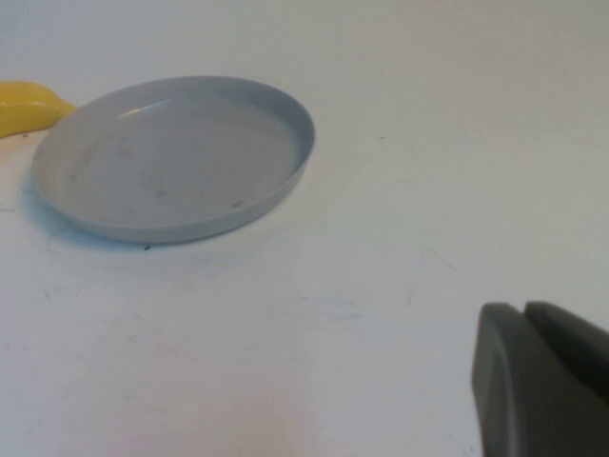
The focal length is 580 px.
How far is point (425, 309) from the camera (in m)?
0.311
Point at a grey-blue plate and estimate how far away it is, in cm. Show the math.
Pixel: (172, 157)
Endpoints: (31, 186), (314, 136)
Size in the image = √((314 - 31)² + (186 - 136)²) = 287 px
Actual size ≈ 19.3 cm
Distance from the camera = focal length × actual size / size in the image = 580 × 19.3 / 287 = 39.0 cm
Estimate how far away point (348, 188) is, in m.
0.395
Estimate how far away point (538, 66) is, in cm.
53.0
